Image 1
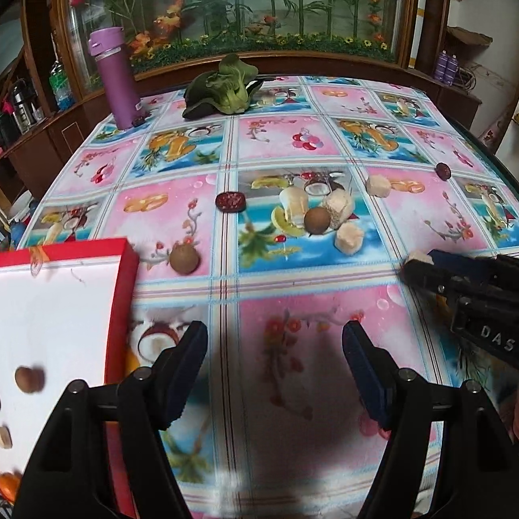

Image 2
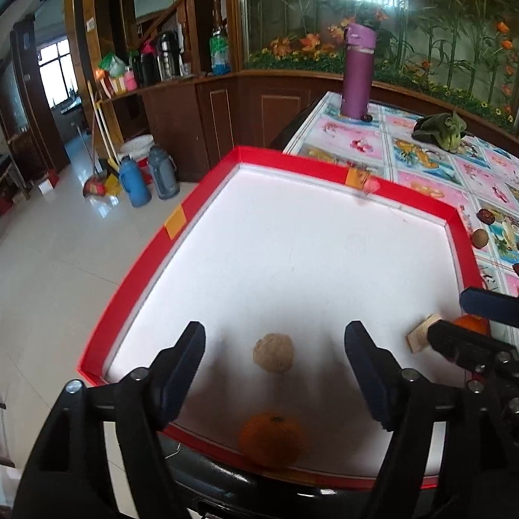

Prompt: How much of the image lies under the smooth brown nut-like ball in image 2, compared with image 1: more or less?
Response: less

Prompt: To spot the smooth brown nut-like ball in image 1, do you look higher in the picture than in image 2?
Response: yes

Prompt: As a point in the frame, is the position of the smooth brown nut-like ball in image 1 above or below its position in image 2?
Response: above

